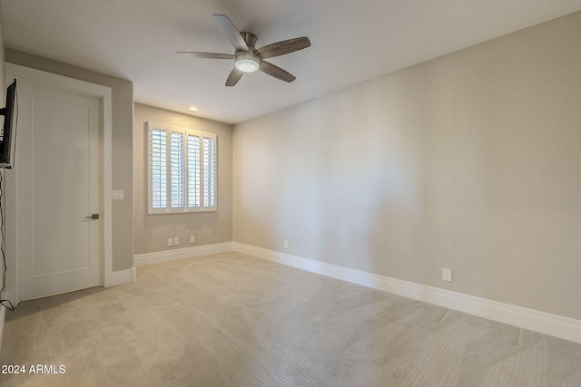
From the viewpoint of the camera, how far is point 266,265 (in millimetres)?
4395

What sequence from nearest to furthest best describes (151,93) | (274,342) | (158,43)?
(274,342) → (158,43) → (151,93)

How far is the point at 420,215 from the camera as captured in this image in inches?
116

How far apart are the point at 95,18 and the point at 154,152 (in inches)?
95.3

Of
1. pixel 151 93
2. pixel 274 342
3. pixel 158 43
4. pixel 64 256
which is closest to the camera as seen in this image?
pixel 274 342

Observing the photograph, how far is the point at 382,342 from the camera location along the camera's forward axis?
82.7 inches

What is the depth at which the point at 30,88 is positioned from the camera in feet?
9.35

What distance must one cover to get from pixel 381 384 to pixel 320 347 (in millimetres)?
523

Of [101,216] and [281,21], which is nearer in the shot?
[281,21]

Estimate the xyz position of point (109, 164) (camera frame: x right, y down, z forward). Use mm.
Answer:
(-2309, -370, 3330)

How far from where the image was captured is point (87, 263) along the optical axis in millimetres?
3230

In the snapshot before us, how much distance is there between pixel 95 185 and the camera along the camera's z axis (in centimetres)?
329

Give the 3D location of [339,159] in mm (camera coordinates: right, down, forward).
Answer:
(693, -492, 3729)

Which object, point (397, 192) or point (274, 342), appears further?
point (397, 192)

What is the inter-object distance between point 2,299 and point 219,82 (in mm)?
3207

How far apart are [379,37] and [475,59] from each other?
3.30 ft

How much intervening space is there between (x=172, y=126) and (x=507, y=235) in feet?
16.2

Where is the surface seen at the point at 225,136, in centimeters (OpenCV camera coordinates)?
(-135, -119, 544)

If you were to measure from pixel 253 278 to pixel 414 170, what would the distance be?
8.25 ft

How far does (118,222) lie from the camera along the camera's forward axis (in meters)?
3.41

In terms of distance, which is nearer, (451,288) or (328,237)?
(451,288)

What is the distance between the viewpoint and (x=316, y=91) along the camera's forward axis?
3801 mm

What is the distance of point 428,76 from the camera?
2.90m
